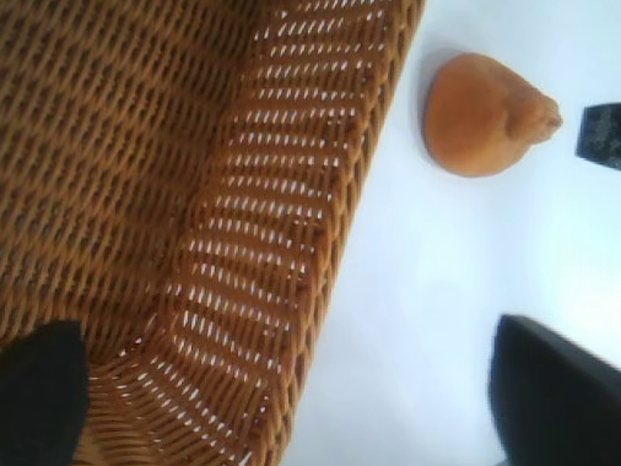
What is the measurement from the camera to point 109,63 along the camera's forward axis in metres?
0.265

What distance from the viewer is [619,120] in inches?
9.49

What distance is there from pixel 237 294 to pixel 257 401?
0.155 ft

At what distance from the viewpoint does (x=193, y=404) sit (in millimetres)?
259

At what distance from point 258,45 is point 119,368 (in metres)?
0.164

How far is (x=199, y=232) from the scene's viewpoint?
0.292m

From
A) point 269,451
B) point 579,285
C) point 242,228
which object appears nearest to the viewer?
point 269,451

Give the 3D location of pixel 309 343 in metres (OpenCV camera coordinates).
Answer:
(0.000, 0.043, 0.246)

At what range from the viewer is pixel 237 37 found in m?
0.304

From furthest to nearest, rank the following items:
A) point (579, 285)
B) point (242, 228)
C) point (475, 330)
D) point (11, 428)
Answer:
point (579, 285), point (475, 330), point (242, 228), point (11, 428)

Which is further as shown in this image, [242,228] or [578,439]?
[242,228]

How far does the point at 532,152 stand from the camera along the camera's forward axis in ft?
1.658

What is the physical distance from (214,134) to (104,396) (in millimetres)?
128

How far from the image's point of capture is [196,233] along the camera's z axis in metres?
0.293

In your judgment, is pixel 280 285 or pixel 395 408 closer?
pixel 280 285

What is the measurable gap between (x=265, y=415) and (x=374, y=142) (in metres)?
0.116

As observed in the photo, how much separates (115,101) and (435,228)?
24.8 cm

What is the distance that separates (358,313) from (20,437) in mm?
317

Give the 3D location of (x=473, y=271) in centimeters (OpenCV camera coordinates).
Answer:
(12.1, 2.9, 47.4)

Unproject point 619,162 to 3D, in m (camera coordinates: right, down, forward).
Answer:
(0.117, -0.027, 0.244)

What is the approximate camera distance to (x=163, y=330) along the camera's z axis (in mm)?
288

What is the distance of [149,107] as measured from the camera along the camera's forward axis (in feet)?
0.917

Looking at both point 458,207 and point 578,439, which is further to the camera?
point 458,207
